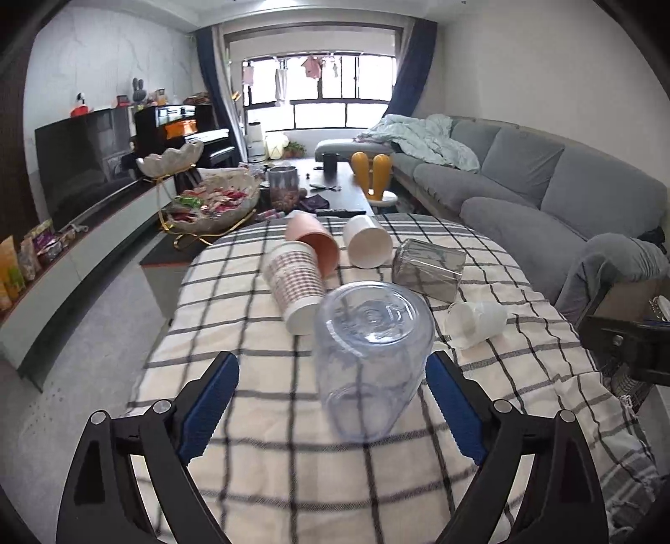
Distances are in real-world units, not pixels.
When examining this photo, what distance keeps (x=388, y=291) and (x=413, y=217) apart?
0.451 metres

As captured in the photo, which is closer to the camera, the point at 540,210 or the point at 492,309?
the point at 492,309

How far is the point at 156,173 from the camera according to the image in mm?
491

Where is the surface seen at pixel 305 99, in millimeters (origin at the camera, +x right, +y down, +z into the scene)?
(-454, -3223, 3631)

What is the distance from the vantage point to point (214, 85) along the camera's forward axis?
2288mm

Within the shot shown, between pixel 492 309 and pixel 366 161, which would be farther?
pixel 366 161

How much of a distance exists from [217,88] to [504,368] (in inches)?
146.30

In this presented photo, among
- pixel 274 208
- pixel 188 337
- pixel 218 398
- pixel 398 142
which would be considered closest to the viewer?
pixel 218 398

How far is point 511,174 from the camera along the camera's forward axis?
51.56 inches

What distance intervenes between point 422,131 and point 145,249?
8.644 ft

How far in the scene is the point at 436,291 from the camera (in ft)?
1.057

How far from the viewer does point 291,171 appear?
75.5 centimetres

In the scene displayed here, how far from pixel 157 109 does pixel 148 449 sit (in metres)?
2.591

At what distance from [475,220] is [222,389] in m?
1.159

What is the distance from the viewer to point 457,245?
1.464 ft

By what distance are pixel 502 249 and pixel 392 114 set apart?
10.251ft

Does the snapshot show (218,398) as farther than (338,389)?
No

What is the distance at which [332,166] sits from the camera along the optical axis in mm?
1344

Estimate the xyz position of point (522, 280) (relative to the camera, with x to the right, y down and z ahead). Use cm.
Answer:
(33.0, -0.6, 35.8)

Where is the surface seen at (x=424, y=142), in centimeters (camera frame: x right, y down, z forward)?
(82.2, -126.4, 193.2)

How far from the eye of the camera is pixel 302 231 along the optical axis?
331 mm

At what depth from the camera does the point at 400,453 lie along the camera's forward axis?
17.1cm

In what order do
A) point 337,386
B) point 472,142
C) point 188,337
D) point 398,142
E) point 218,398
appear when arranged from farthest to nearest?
point 398,142 > point 472,142 > point 188,337 > point 337,386 > point 218,398
